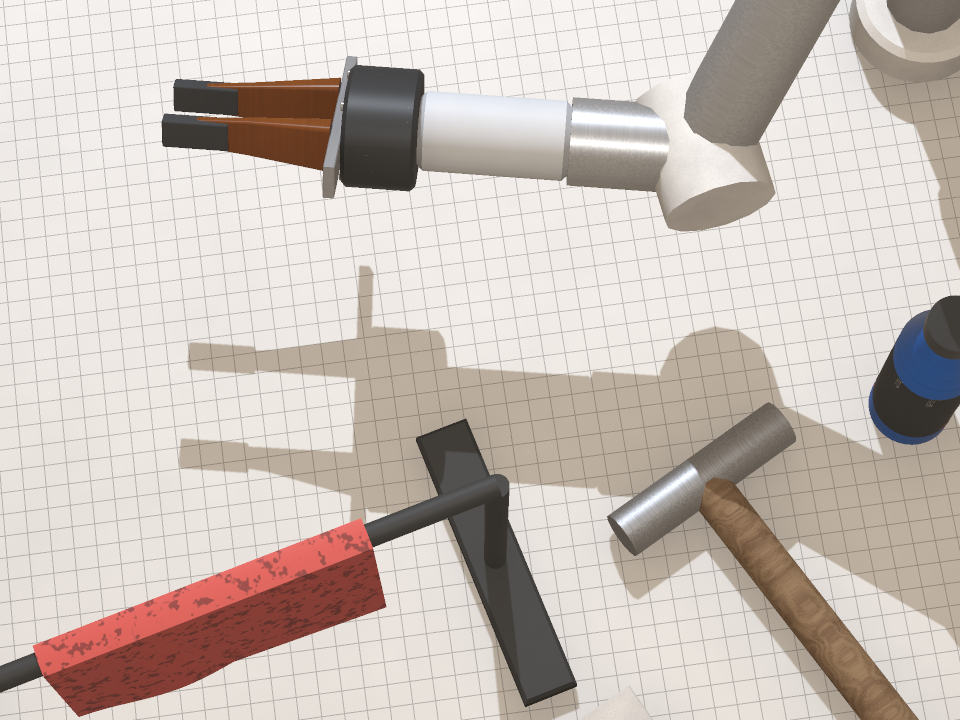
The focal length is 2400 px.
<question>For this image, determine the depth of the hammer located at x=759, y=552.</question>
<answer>129 centimeters</answer>
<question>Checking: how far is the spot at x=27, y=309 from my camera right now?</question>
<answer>136 centimeters</answer>
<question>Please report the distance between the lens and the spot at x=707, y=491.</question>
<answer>130 centimeters</answer>
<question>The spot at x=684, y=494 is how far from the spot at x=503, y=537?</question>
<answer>12 centimeters</answer>
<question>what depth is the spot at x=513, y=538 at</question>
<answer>131 centimeters</answer>
